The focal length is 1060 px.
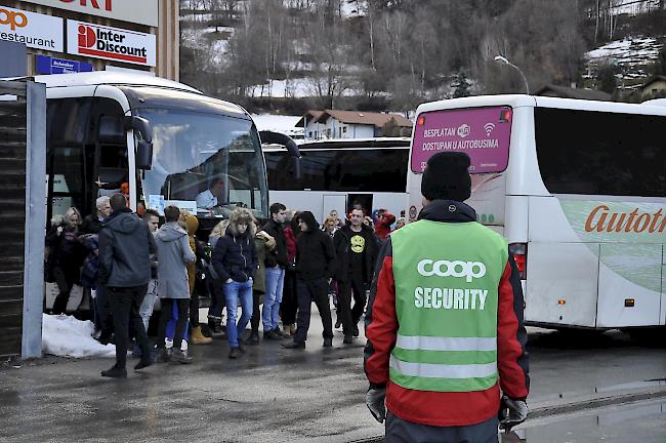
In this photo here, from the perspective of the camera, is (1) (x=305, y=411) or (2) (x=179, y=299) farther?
(2) (x=179, y=299)

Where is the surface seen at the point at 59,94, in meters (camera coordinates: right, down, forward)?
(-3.99, -1.85, 15.45)

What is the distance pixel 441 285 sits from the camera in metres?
4.36

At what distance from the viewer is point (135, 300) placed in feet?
35.6

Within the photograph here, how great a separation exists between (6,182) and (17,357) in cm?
190

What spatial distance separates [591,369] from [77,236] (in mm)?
6456

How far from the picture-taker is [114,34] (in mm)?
26859

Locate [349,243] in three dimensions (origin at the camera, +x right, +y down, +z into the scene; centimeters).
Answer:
(23, 30, 1434)

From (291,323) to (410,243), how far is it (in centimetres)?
1050

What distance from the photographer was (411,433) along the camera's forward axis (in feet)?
14.2

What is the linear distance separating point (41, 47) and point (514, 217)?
15.7 metres

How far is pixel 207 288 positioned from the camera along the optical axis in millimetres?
14031

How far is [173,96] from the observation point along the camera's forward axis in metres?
15.3

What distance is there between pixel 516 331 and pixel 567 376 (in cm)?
763

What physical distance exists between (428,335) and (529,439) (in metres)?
4.46

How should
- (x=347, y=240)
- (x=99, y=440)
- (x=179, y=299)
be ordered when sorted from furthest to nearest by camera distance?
(x=347, y=240), (x=179, y=299), (x=99, y=440)

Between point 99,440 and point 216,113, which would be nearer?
point 99,440

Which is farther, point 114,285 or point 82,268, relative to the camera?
point 82,268

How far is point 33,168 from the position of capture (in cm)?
1123

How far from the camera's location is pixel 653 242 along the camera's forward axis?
1382 centimetres

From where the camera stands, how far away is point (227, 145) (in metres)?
15.7

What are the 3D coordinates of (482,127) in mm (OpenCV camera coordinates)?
(1881, -1183, 13344)

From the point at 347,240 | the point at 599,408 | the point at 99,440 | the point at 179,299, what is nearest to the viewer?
the point at 99,440
